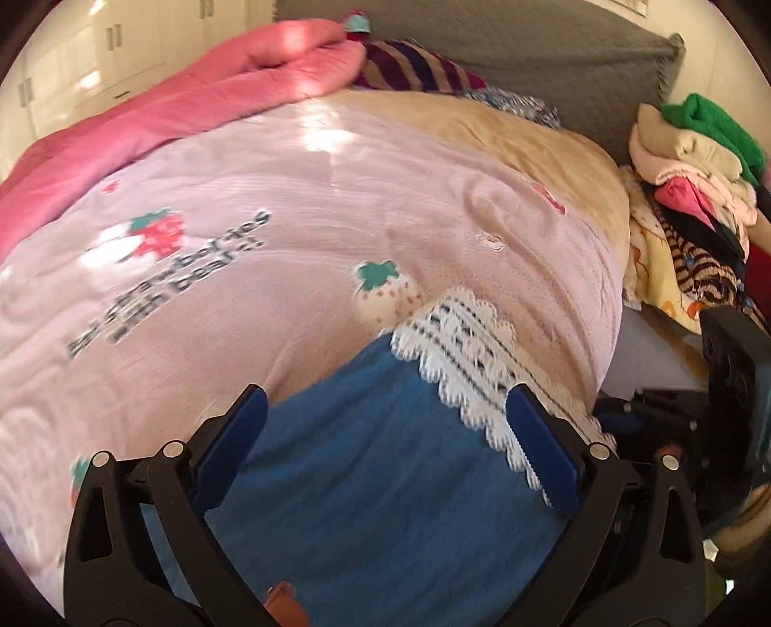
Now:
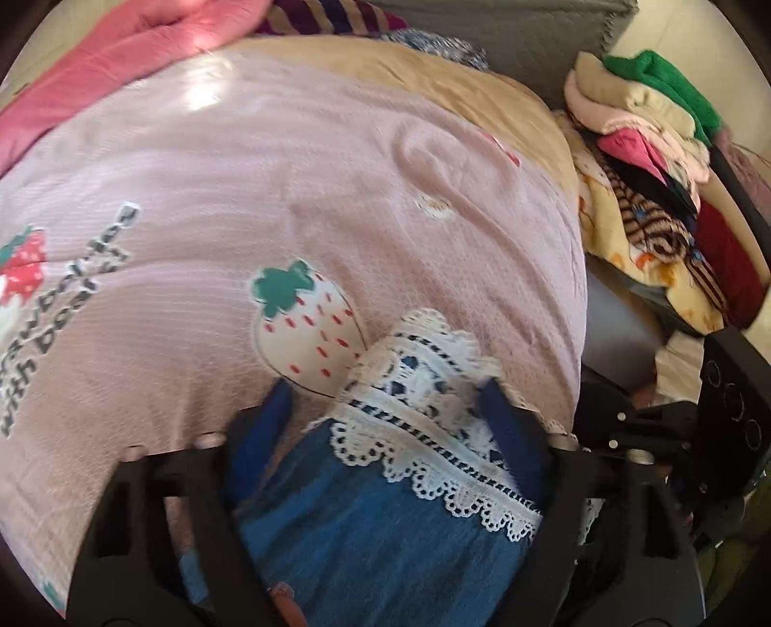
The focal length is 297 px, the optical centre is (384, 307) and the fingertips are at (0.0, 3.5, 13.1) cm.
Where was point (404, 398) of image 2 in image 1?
[438, 327]
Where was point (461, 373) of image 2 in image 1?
[481, 326]
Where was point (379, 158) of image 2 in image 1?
[452, 203]
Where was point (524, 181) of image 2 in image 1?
[564, 224]
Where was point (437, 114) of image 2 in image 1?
[501, 170]
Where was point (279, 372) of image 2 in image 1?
[369, 320]
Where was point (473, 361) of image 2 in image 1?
[492, 320]
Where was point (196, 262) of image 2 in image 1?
[315, 253]
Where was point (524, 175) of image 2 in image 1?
[565, 220]
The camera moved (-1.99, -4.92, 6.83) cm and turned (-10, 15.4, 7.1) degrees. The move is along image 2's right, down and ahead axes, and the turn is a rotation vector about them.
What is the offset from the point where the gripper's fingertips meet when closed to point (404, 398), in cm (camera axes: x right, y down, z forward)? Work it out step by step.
Match in image 1: (438, 327)
Lens distortion: small
Without the rotation = (438, 327) rotated by (10, -15.4, -7.1) degrees = (356, 273)
Parallax in y = 273 − 398 = -125 px
Pixels from centre = 273 − 307 = -34 px
Depth = (focal length × move down − pixels from centre × move ahead) / parallax = (297 × (-4.92) − (-34) × 6.83) / (-125) = (-1461.24 − (-232.22)) / (-125) = -1229.02 / (-125) = 9.8 cm
Right of the camera = (x − centre x) × depth / focal length = (404 − 384) × 9.8 / 297 = 0.7 cm
Down from the camera = (y − centre y) × depth / focal length = (398 − 307) × 9.8 / 297 = 3.0 cm
From the fingertips = (right, down, depth) − fingertips = (0.7, 3.0, 9.8) − (0.0, 3.5, 13.1) = (0.7, -0.5, -3.3) cm
Between the fingers? maybe
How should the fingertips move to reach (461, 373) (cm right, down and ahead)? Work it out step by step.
Match in image 1: (481, 326)
Lens distortion: small
Without the rotation = (481, 326) rotated by (10, -15.4, -7.1) degrees = (397, 267)
Parallax in y = 267 − 373 = -106 px
Pixels from centre = 267 − 307 = -40 px
Depth = (focal length × move down − pixels from centre × move ahead) / parallax = (297 × (-4.92) − (-40) × 6.83) / (-106) = (-1461.24 − (-273.2)) / (-106) = -1188.04 / (-106) = 11.2 cm
Right of the camera = (x − centre x) × depth / focal length = (461 − 384) × 11.2 / 297 = 2.9 cm
Down from the camera = (y − centre y) × depth / focal length = (373 − 307) × 11.2 / 297 = 2.5 cm
From the fingertips = (right, down, depth) − fingertips = (2.9, 2.5, 11.2) − (0.0, 3.5, 13.1) = (2.9, -1.0, -1.9) cm
Between the fingers? maybe
